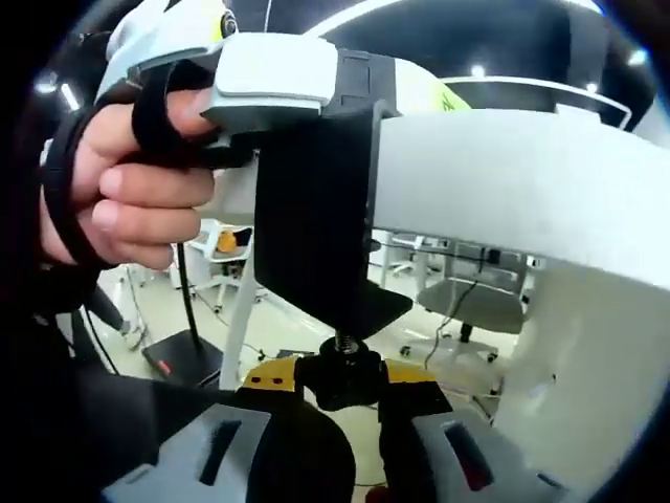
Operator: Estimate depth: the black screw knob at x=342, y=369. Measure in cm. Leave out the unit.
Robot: 8.6
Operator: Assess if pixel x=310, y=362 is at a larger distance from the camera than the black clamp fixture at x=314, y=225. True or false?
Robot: True.
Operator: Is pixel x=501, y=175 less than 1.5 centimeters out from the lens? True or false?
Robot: False.
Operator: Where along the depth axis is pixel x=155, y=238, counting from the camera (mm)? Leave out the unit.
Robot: 69
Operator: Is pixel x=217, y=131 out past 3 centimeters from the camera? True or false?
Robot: True.
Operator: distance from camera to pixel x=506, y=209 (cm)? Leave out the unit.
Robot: 3.2
